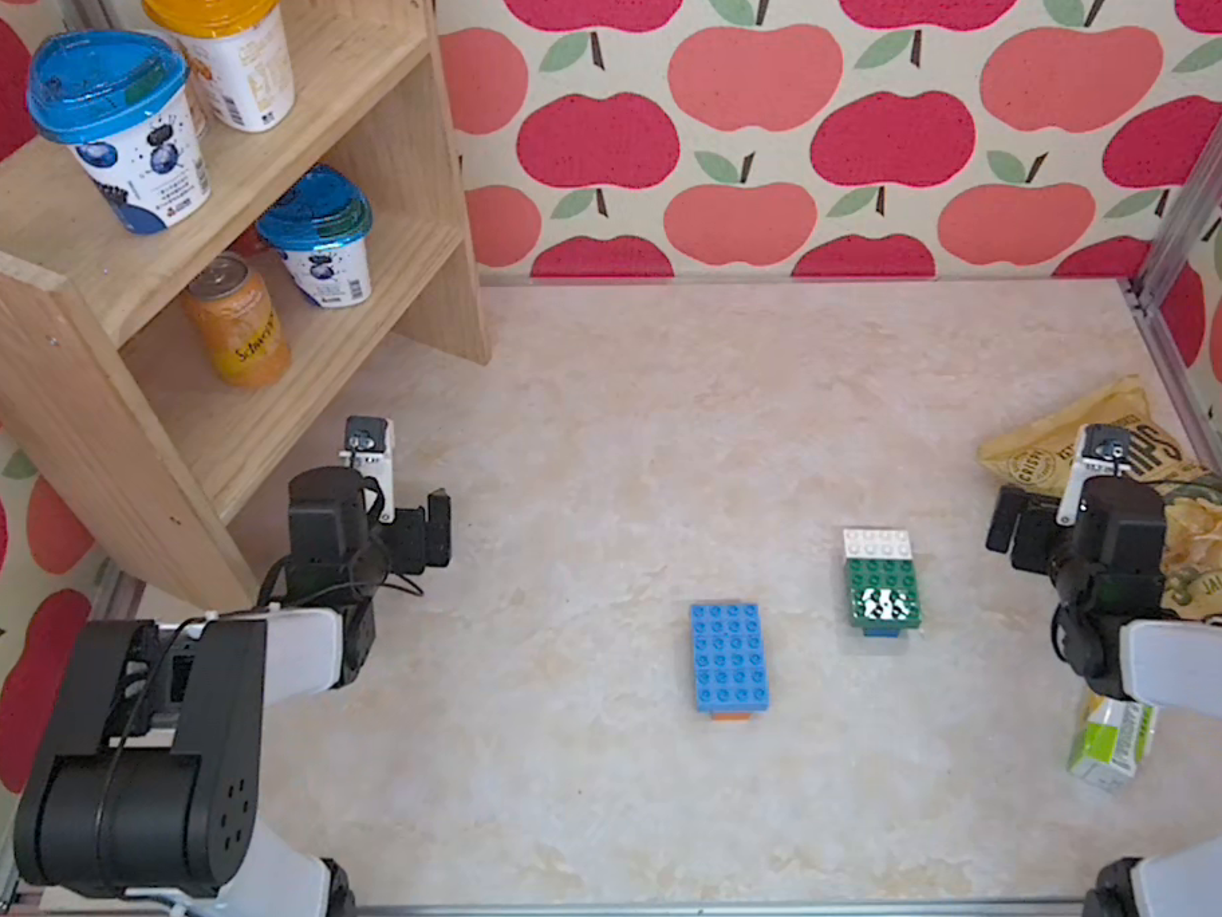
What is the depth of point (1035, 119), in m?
1.104
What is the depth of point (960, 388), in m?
1.136
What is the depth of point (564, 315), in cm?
121.0
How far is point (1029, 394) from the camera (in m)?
1.131
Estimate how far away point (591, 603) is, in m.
0.959
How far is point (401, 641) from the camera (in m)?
0.939
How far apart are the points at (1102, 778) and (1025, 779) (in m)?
0.061
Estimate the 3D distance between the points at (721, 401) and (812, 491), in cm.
15.1
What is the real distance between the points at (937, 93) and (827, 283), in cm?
25.8
